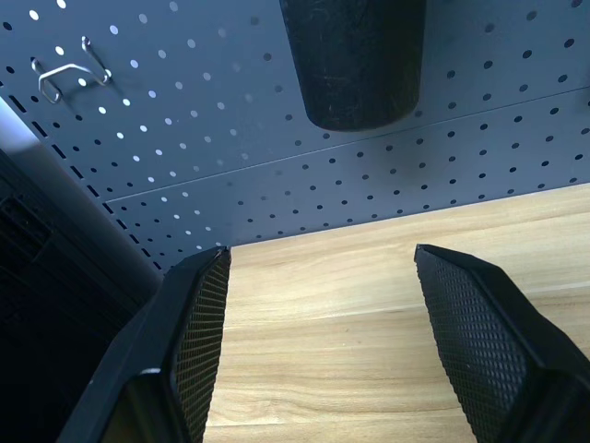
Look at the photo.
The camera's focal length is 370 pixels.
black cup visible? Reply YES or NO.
YES
